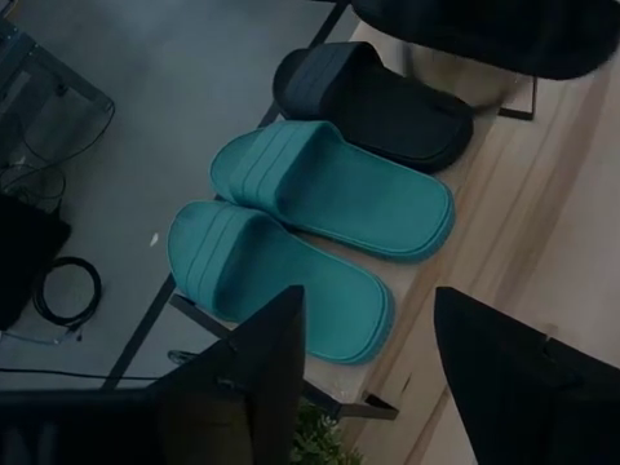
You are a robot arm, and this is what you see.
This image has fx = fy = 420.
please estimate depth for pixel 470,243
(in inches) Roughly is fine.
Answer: about 19 in
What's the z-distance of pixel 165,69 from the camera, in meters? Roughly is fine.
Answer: about 2.41 m
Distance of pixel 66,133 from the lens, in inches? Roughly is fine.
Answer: about 98 in
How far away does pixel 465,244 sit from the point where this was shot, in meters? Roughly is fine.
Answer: about 0.49 m
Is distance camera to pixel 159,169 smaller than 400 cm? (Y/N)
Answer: Y
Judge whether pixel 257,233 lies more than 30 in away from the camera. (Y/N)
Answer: N
